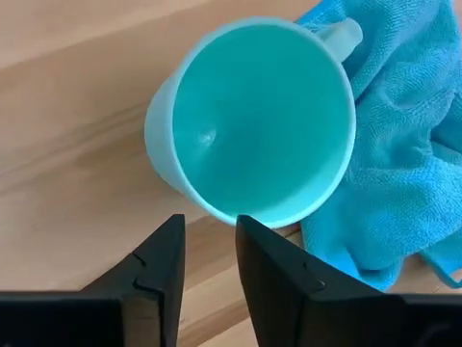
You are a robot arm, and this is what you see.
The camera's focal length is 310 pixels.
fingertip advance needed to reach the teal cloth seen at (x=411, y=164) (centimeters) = 11.1
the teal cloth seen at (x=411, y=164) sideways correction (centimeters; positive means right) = 14.8
